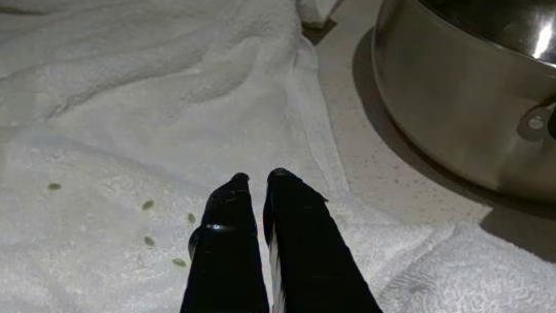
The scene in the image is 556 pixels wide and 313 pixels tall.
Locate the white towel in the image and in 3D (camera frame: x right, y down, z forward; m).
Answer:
(89,282), at (-0.107, 0.071, 0.359)

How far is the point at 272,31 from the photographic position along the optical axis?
0.53m

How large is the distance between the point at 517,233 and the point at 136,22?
325 mm

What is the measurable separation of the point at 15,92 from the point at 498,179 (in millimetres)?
331

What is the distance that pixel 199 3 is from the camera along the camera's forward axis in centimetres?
55.9

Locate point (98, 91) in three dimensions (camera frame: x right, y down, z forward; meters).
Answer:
(-0.133, -0.047, 0.482)

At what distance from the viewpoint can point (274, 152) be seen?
0.46 metres

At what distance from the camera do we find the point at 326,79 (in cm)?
53.7

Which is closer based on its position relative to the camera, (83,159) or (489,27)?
(83,159)

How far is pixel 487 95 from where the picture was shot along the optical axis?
0.40 meters

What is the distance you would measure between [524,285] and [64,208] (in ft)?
0.86

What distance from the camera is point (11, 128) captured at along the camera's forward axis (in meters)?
0.44

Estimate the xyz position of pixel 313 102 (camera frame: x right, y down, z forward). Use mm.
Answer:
(24, -39, 506)

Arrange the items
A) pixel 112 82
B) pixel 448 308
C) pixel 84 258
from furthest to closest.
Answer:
pixel 112 82 > pixel 84 258 > pixel 448 308

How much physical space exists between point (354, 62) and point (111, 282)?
0.949 ft

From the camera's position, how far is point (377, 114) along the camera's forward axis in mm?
512

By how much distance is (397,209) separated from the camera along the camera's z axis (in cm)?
44.2
